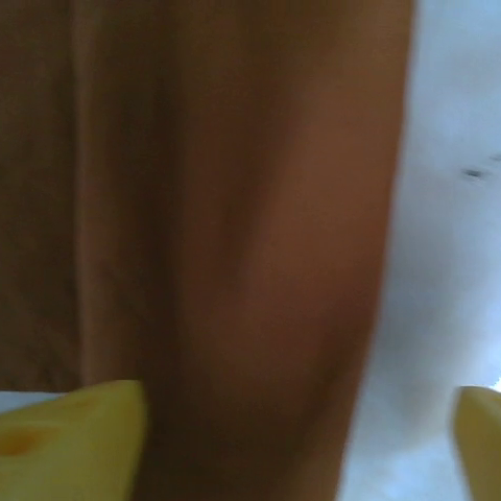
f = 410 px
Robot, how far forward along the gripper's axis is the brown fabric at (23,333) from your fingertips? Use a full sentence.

The along-axis distance from the fingertips to the brown fabric at (23,333) works out to 2.2 in.

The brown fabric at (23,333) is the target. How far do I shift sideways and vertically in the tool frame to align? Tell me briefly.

Shift 4.1 in to the left and 0.9 in down.

